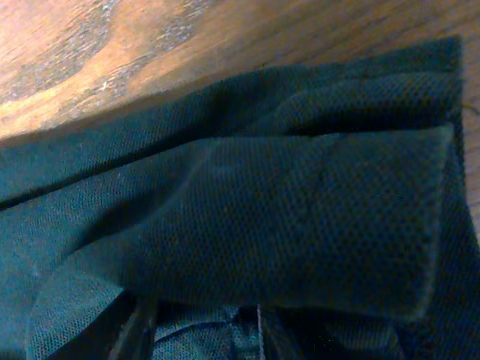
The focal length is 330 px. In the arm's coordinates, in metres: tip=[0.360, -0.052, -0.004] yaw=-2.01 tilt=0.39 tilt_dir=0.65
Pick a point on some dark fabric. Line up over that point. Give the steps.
Dark fabric: at (256, 204)
Where the gripper would land: (207, 297)
Gap right in the picture ≈ 0.017 m
Gap up in the picture ≈ 0.038 m
Picture right, in the arm's axes = (cos(yaw), sin(yaw)) = (cos(-2.01), sin(-2.01)) = (-0.425, -0.905)
Picture up, in the arm's axes = (-sin(yaw), cos(yaw)) = (0.905, -0.425)
Move = gap right × picture right + gap up × picture up = 0.017 × (-0.425, -0.905) + 0.038 × (0.905, -0.425) = (0.027, -0.032) m
New position = tip + move = (0.360, -0.052) + (0.027, -0.032) = (0.387, -0.084) m
Length of the move = √(0.027² + (-0.032)²) = 0.042 m
Lined up already (within 0.02 m)? 0.042 ≥ 0.02, so no
